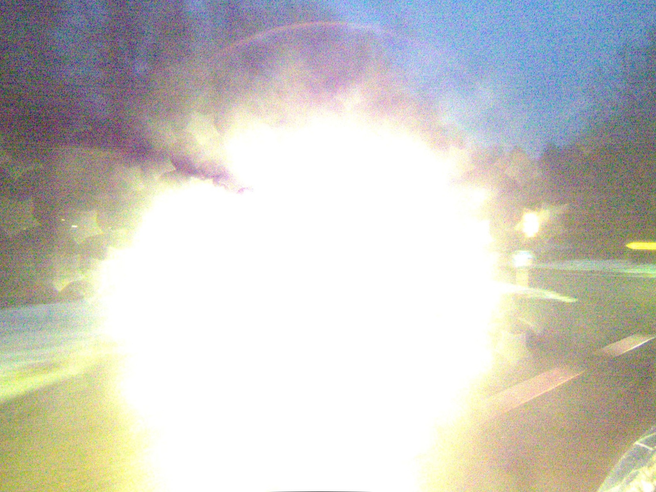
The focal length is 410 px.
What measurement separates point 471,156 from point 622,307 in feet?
158

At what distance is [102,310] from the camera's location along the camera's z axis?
7.89 metres

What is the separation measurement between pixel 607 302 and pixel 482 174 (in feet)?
149

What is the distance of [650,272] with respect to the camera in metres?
20.5

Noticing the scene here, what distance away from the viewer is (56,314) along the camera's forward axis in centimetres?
743

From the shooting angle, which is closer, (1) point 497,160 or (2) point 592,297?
(2) point 592,297

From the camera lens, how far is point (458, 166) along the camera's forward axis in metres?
49.5

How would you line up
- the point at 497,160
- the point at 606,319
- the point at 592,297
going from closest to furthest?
the point at 606,319
the point at 592,297
the point at 497,160

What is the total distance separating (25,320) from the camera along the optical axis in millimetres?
6713

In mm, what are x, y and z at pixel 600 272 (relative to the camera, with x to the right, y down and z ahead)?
(14113, 1319, 21319)

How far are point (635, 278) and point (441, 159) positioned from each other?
23.5 meters

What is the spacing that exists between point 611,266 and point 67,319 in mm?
24910

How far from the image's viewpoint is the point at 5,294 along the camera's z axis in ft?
36.6

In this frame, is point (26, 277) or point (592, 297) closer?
point (592, 297)

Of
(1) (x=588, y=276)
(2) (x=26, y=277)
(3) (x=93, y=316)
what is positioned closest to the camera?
(3) (x=93, y=316)

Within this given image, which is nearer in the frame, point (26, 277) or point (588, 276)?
point (26, 277)

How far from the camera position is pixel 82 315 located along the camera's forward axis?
24.4 ft

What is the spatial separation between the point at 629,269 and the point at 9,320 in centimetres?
2521

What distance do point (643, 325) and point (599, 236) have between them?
28431 mm

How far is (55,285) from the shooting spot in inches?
494

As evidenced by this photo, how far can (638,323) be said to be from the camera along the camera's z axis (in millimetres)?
7543

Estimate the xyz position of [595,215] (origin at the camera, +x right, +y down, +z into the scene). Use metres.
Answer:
(19.56, -2.20, 30.11)

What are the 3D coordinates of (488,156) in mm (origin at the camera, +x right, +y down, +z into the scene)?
(26548, -14431, 67792)
